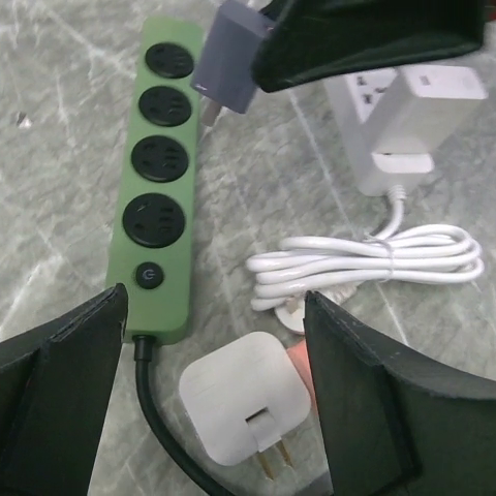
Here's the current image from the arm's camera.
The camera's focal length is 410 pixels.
(1) If you covered the half of the photo that does show the green power strip @ (151,243), which half would stay visible, right or left?
Solution: right
(2) Sorting the grey block-shaped plug @ (222,78) and the green power strip @ (151,243) by pixel row counted from the top, largest first, which ends up first in the list: the green power strip @ (151,243) or the grey block-shaped plug @ (222,78)?
Solution: the green power strip
